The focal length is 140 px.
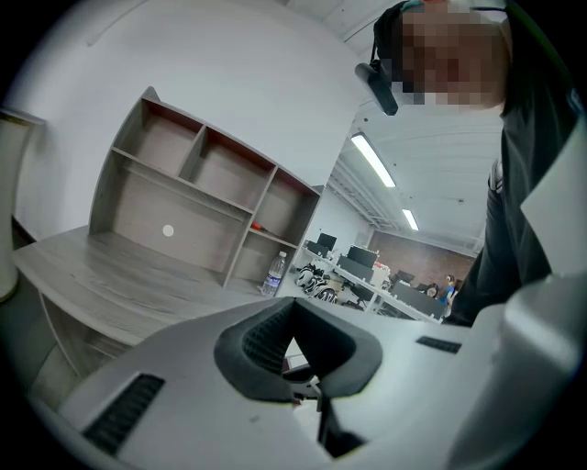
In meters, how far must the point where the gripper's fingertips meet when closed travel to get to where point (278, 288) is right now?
0.573

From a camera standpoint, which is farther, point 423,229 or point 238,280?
point 423,229

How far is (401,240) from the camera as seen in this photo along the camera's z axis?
394.9 centimetres

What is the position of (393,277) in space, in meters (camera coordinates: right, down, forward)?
(3.110, 1.338, 3.653)

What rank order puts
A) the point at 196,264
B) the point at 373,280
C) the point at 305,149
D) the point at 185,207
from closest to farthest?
the point at 185,207, the point at 196,264, the point at 305,149, the point at 373,280

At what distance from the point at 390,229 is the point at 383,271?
116.52 inches

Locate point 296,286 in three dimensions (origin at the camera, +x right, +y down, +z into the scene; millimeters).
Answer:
(64, 1069, 2727)

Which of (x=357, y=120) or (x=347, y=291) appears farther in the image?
(x=347, y=291)

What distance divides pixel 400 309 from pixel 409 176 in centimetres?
234.8

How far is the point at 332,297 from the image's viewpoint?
2.110 m

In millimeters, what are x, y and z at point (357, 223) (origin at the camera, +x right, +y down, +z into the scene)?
(2223, -388, 4584)

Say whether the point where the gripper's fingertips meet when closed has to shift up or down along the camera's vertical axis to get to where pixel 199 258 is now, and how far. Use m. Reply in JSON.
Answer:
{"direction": "down", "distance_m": 0.056}

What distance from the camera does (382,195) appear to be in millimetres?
3184

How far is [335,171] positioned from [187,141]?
3353mm

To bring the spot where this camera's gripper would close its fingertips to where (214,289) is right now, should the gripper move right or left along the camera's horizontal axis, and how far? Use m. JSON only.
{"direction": "left", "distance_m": 0.313}

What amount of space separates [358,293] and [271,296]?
255.2 centimetres

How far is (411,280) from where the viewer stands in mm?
3256

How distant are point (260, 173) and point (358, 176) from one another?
10.070 ft

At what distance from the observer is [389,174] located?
1.811m

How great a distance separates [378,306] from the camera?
211.2cm

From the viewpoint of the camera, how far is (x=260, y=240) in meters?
0.680

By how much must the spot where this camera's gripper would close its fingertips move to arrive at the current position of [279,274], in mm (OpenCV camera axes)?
(-73, 132, 509)

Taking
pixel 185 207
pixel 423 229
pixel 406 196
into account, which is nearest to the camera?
pixel 185 207

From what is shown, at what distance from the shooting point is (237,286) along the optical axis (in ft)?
1.884

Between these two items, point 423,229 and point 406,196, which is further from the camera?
point 423,229

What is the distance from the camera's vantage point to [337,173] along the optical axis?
325.0 centimetres

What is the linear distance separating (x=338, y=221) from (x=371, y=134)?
9.038 feet
